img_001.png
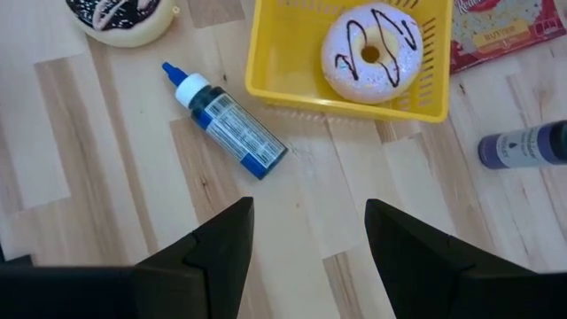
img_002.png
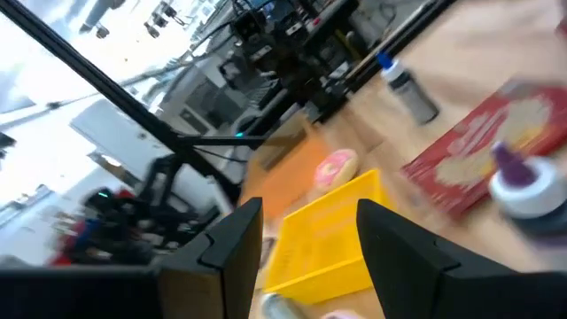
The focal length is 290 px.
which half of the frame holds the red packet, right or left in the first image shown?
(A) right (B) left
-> (A) right
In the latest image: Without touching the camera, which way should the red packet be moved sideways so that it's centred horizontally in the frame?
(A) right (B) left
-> (B) left
